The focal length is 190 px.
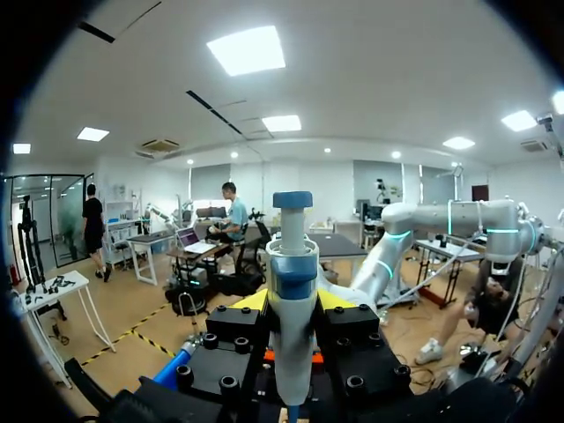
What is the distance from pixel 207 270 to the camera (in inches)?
96.81

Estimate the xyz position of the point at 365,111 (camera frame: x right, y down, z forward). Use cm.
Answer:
(110.7, -162.5, 229.6)

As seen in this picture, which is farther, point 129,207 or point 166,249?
point 166,249

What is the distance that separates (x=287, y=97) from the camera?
6.711 feet

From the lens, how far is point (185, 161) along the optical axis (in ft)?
14.974

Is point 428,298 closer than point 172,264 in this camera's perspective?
Yes

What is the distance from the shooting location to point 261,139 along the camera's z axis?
3674mm

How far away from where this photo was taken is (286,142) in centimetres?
366.5

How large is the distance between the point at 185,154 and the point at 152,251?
8.634 feet

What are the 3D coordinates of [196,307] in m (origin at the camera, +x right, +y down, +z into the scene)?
(-0.744, 0.688, 1.216)

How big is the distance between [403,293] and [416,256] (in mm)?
2369

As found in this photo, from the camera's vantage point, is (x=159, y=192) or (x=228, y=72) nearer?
(x=228, y=72)

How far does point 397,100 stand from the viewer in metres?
1.784

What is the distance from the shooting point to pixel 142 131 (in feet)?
7.215

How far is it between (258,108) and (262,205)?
3.402 meters

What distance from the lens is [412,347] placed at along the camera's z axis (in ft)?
3.789

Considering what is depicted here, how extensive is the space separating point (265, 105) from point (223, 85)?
753mm

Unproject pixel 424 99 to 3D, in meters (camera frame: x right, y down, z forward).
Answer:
(1.706, -1.553, 1.553)

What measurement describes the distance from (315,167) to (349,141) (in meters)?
1.835

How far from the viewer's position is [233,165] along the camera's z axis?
216.30 inches

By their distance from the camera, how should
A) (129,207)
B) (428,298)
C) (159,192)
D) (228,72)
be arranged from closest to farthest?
1. (228,72)
2. (428,298)
3. (129,207)
4. (159,192)

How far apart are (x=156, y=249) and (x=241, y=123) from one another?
3.808 m

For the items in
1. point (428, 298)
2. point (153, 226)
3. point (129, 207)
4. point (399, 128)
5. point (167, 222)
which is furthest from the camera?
point (153, 226)
